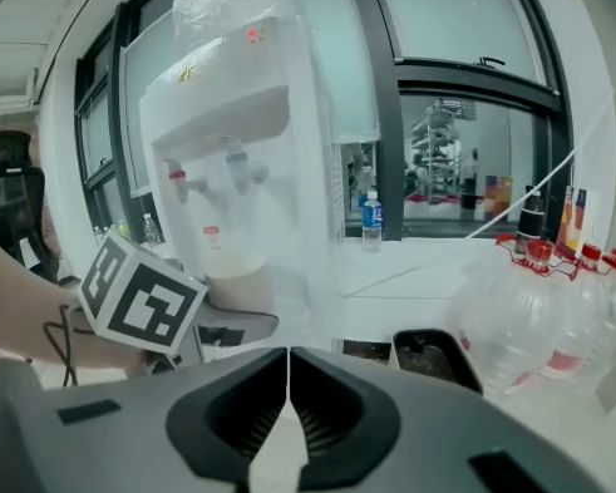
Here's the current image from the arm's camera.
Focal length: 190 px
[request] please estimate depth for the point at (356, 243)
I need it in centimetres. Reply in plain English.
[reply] Depth: 76.0 centimeters.
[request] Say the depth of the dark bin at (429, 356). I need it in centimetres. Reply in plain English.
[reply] 47.8 centimeters or so.
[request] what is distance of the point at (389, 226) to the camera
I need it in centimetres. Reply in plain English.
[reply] Roughly 73.1 centimeters.
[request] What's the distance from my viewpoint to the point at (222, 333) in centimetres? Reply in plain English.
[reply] It's roughly 16.5 centimeters from the lens.
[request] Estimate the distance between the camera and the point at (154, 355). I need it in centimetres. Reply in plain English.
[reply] Somewhere near 11.9 centimeters.
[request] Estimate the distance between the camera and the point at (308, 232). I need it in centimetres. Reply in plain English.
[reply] Roughly 22.6 centimeters from the viewpoint.
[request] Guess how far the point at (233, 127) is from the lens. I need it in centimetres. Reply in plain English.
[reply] I'd say 21.0 centimeters.
